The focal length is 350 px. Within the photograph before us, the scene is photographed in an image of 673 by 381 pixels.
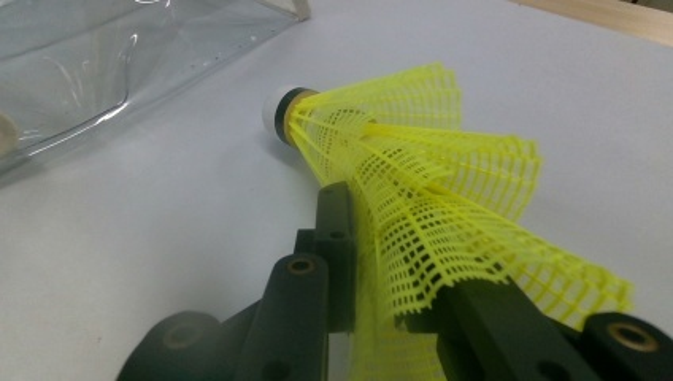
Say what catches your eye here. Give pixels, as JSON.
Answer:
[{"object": "yellow mesh skirt", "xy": [429, 197]}]

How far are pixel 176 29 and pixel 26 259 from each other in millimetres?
169

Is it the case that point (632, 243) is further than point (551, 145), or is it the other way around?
point (551, 145)

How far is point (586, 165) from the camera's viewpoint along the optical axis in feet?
0.499

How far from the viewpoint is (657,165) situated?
5.94 inches

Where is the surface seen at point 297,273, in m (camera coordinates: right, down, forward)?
(-0.008, 0.017, 0.068)

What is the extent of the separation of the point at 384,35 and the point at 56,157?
195mm

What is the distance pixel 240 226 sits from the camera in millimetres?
138

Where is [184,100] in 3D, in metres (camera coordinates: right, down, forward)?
(-0.083, -0.049, 0.188)

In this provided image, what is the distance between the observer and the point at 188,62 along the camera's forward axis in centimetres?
20.8

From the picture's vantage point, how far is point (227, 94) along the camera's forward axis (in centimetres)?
19.1

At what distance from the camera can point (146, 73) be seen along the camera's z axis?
20.1 centimetres

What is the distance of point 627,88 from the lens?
7.24 inches

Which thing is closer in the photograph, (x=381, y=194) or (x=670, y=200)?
(x=381, y=194)

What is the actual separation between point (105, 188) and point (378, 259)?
0.439 feet

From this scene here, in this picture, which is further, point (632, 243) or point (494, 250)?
point (632, 243)

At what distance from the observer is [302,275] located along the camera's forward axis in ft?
0.221

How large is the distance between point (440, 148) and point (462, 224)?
4.3cm
